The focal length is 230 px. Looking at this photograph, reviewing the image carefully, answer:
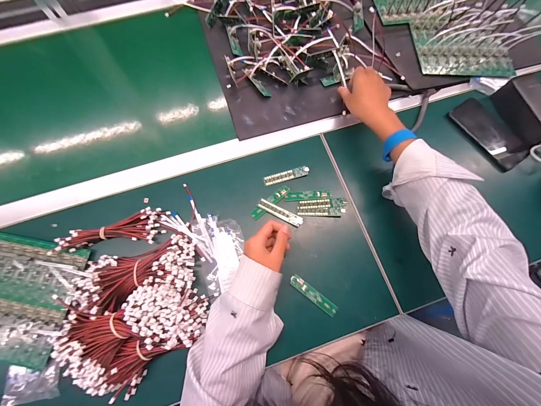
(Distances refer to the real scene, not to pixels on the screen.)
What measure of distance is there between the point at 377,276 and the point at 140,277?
36.7 cm

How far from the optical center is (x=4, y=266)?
0.370m

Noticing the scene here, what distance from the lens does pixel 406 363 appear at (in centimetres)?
29.7

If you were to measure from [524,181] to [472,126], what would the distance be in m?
0.135

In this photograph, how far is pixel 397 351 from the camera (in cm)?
34.6

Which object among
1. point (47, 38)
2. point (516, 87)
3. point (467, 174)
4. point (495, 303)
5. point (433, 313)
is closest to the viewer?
point (495, 303)

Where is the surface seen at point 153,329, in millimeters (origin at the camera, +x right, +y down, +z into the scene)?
(-152, 163, 303)

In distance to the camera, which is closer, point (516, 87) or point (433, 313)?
point (433, 313)

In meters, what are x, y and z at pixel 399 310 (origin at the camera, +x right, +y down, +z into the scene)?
(0.201, 0.168, 0.365)

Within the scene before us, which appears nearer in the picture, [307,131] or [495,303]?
[495,303]

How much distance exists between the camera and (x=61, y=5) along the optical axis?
0.510 meters

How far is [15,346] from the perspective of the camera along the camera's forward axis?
335 millimetres

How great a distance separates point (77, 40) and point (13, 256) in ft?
1.948

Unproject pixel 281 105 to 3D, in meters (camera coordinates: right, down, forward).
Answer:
(0.022, -0.192, 0.463)

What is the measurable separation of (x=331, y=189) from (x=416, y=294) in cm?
21.1

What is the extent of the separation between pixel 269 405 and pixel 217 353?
10.1 cm

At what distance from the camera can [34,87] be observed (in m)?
0.581

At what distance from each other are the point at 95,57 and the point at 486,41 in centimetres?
97.6

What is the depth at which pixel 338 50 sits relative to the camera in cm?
45.4

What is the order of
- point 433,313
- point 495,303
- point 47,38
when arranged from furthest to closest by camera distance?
point 47,38 > point 433,313 > point 495,303

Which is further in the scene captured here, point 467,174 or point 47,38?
point 47,38

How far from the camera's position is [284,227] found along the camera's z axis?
0.343 meters

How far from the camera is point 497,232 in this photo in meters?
0.266
